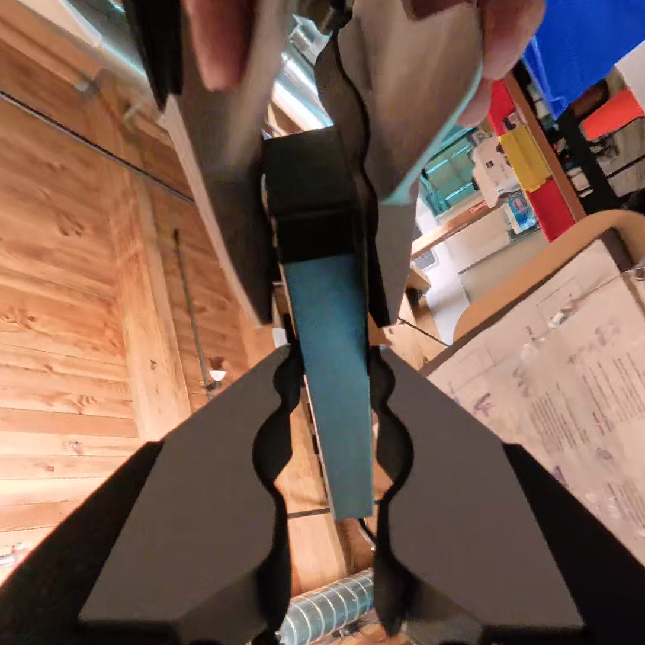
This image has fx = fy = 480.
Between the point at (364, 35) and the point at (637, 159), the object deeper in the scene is the point at (637, 159).
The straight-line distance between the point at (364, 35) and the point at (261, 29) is 60 millimetres.
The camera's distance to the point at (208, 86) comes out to 129 millimetres.
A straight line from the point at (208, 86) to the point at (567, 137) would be 2053 millimetres long.
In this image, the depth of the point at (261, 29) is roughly 115 millimetres.
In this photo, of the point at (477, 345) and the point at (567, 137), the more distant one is the point at (567, 137).
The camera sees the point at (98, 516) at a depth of 76 millimetres.
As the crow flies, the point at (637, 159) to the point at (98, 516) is 4585 millimetres.
